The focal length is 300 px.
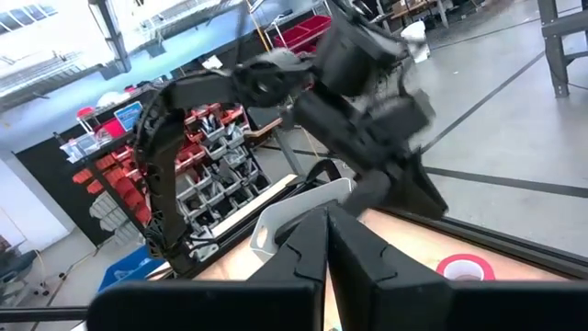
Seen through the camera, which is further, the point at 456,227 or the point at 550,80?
the point at 550,80

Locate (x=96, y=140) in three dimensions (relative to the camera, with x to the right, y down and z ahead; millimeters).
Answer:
(-1675, -234, 2470)

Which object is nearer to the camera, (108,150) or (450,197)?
(450,197)

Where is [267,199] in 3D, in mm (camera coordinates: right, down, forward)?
(-81, 91, 870)

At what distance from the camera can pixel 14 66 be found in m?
3.639

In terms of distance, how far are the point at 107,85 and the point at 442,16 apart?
223.90 inches

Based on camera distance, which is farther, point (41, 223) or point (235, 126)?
point (41, 223)

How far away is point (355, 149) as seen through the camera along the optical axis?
0.318 meters

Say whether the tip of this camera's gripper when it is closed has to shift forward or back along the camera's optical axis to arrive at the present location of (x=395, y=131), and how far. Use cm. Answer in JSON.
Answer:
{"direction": "forward", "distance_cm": 19.6}

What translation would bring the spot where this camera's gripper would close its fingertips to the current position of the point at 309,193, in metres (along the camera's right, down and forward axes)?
(0.017, 0.032, 0.481)

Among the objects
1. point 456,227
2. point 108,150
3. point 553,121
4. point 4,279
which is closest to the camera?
point 456,227

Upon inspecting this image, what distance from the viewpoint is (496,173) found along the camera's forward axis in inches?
71.75

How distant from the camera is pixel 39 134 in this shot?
4165 millimetres

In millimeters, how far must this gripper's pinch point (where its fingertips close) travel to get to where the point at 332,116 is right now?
225

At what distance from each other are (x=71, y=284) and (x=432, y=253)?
458.6 cm

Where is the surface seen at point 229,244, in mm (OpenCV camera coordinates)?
(-160, 184, 716)

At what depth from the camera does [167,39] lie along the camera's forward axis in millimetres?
4478

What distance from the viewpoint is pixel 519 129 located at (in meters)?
2.112

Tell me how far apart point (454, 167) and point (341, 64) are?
2.091 metres

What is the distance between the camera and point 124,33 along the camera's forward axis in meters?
4.069

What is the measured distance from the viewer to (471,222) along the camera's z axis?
1.574 metres

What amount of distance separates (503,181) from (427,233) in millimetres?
1636

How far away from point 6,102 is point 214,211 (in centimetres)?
374.4

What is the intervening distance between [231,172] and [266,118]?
0.530 meters

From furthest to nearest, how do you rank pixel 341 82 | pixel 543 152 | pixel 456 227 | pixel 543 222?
pixel 543 152 > pixel 543 222 > pixel 456 227 > pixel 341 82

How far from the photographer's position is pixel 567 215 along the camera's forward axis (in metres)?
1.335

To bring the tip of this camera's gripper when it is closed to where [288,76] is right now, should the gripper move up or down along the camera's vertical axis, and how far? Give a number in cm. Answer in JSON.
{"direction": "up", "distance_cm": 11.6}
